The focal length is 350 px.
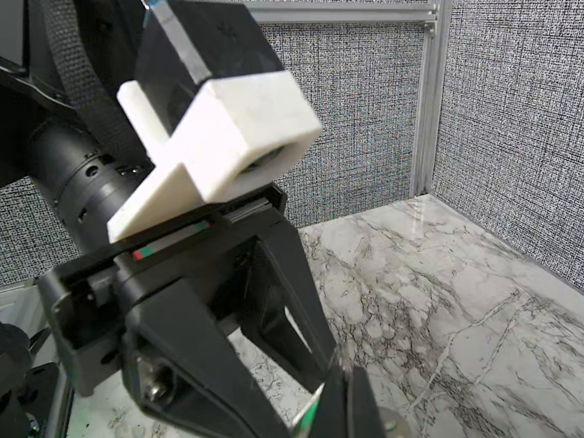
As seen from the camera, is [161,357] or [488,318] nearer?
[161,357]

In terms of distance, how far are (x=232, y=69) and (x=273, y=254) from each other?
0.280 feet

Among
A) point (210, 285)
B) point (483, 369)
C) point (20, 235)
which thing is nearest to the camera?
point (210, 285)

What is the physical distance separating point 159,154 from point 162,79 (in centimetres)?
2.1

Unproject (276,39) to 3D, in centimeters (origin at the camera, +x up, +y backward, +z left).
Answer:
(31.2, -63.5, 2.5)

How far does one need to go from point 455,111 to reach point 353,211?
1.084ft

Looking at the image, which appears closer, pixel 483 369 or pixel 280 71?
pixel 280 71

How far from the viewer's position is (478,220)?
2.392ft

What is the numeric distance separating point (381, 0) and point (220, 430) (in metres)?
0.73

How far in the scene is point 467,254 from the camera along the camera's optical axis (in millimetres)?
618

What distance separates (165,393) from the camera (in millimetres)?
156

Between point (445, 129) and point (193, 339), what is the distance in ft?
2.59

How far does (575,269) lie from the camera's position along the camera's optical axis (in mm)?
544

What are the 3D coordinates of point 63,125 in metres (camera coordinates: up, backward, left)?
(0.046, -0.199, 0.115)

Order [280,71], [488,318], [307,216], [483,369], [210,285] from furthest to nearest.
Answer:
[307,216] > [488,318] > [483,369] > [210,285] > [280,71]

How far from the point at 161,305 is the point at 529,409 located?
441mm

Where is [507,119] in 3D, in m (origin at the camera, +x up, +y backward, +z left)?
(0.182, -0.607, -0.420)

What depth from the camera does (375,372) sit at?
1.466 feet

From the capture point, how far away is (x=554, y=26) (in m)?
0.48

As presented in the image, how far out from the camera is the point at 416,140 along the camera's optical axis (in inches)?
32.73

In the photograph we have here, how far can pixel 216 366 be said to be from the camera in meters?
0.13

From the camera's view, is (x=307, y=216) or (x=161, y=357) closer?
(x=161, y=357)

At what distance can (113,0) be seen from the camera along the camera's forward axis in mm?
143
